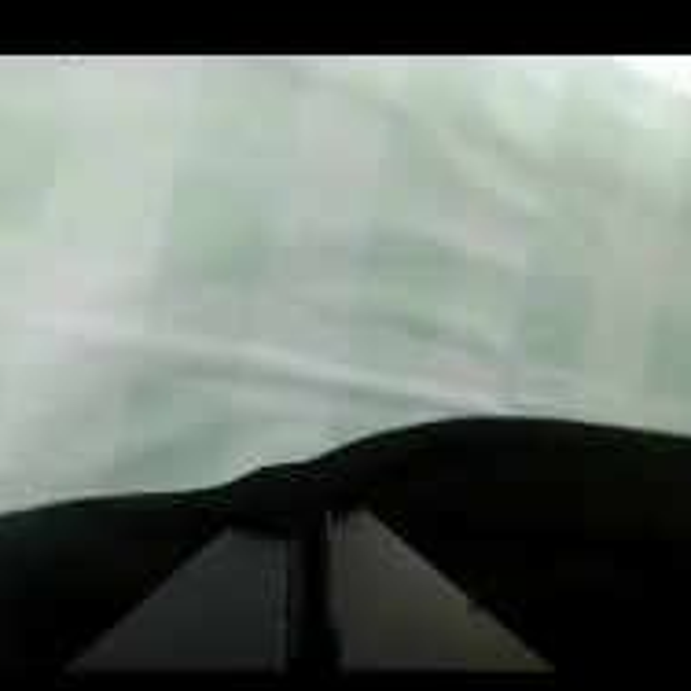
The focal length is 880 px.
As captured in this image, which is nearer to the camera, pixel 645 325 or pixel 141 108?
pixel 141 108

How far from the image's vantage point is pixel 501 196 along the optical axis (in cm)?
36.0

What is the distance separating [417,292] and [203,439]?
10.1 centimetres

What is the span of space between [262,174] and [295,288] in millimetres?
42

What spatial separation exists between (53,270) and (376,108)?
0.133m

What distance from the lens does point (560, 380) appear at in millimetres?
378

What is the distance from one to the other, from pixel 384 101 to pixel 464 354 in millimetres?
103

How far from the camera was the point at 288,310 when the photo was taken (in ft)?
1.040

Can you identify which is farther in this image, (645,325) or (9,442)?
(645,325)

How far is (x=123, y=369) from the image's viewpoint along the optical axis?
0.289 metres

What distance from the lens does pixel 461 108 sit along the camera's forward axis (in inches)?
13.75

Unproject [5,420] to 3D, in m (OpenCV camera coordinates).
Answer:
(-0.106, 0.024, 0.273)

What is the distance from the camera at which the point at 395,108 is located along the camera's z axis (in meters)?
0.335

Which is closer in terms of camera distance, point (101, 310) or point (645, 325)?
point (101, 310)

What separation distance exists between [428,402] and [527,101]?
0.130 meters

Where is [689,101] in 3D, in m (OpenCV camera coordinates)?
(0.155, -0.111, 0.408)

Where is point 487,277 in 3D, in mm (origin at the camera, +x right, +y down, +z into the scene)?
(57, -27, 358)

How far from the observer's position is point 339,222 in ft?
1.068

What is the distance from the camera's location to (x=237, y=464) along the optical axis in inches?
12.16

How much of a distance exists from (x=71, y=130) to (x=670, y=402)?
0.940 feet

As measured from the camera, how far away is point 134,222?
0.290m
